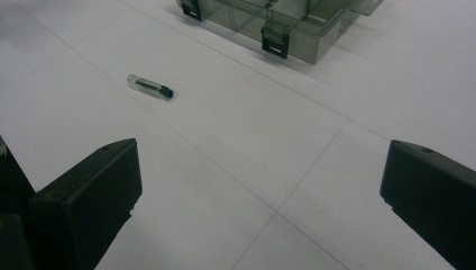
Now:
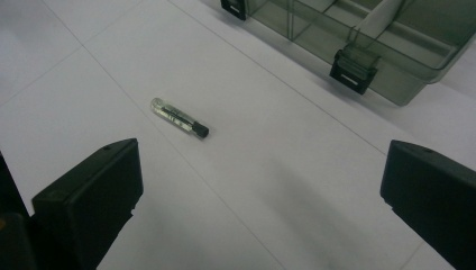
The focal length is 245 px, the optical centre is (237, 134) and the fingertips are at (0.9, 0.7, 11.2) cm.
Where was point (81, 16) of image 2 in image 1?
[69, 27]
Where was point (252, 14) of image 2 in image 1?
[207, 16]
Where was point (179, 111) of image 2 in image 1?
[148, 81]
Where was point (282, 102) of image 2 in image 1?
[229, 71]
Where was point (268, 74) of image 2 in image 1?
[219, 54]
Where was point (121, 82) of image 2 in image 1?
[103, 69]
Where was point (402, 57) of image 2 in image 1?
[300, 22]
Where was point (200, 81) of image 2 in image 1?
[167, 63]
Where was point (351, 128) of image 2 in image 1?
[279, 82]
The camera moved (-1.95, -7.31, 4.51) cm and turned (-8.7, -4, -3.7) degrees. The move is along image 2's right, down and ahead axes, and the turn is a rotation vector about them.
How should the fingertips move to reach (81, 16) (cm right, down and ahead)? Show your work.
In image 1: (69, 27)
Lens distortion: small
Without the rotation = (69, 27) rotated by (8.7, 4, 3.7) degrees = (89, -26)
Disparity in y = -26 - 16 = -42 px
Pixels from centre = -26 - 134 = -160 px
Depth = (focal length * move down - pixels from centre * move ahead) / disparity = (245 * (-7.31) - (-160) * 4.51) / (-42) = (-1790.95 - (-721.6)) / (-42) = -1069.35 / (-42) = 25.5 cm
Right of the camera: about -16.5 cm
Down from the camera: about -12.4 cm
From the fingertips = (right, down, depth) - fingertips = (-16.5, -12.4, 25.5) - (0.9, 0.7, 11.2) = (-17.4, -13.1, 14.3) cm
Between the fingers? no
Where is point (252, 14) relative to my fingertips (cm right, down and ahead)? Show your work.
In image 1: (207, 16)
Lens distortion: small
Without the rotation = (207, 16) rotated by (8.7, 4, 3.7) degrees = (232, -34)
Disparity in y = -34 - 14 = -48 px
Pixels from centre = -34 - 134 = -168 px
Depth = (focal length * move down - pixels from centre * move ahead) / disparity = (245 * (-7.31) - (-168) * 4.51) / (-48) = (-1790.95 - (-757.68)) / (-48) = -1033.27 / (-48) = 21.5 cm
Right of the camera = (x - centre x) * depth / focal length = (252 - 237) * 21.5 / 245 = 1.3 cm
Down from the camera = (y - centre y) * depth / focal length = (14 - 134) * 21.5 / 245 = -10.5 cm
From the fingertips = (right, down, depth) - fingertips = (1.3, -10.5, 21.5) - (0.9, 0.7, 11.2) = (0.4, -11.2, 10.3) cm
Between the fingers? no
